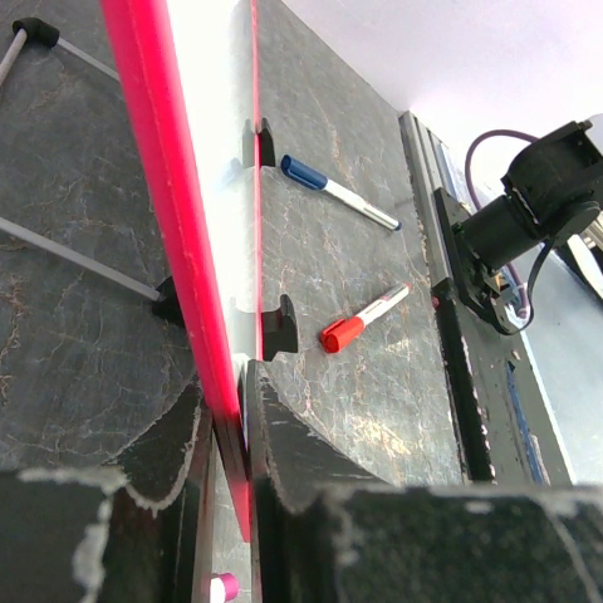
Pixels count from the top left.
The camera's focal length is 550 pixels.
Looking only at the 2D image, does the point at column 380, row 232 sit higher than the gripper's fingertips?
yes

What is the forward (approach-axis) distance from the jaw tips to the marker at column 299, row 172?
25.6 centimetres

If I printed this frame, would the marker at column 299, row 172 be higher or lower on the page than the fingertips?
higher

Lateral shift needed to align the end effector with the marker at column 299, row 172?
right by 4.8 centimetres

